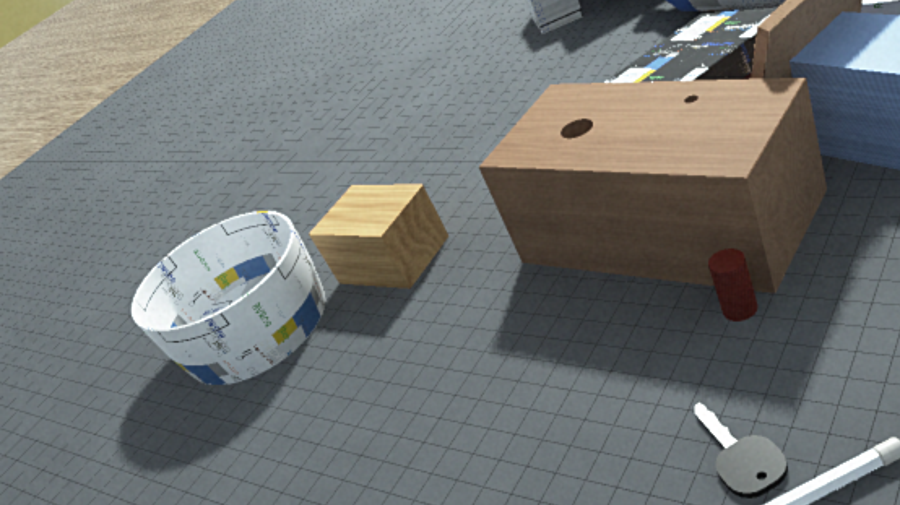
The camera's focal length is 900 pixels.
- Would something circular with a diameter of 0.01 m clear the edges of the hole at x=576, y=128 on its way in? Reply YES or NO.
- YES.
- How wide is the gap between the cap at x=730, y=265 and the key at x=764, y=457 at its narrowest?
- About 0.05 m.
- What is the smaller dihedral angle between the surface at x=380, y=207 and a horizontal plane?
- About 0°.
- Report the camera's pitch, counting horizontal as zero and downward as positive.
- About 33°.
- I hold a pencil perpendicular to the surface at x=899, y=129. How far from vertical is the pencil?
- About 90°.
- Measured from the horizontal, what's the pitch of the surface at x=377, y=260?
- About 90°.
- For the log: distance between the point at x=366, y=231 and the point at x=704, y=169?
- About 0.21 m.
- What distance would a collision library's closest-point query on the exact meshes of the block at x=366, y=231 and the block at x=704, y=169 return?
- About 0.06 m.
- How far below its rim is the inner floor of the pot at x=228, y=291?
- About 0.04 m.
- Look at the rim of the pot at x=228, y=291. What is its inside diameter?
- About 0.10 m.
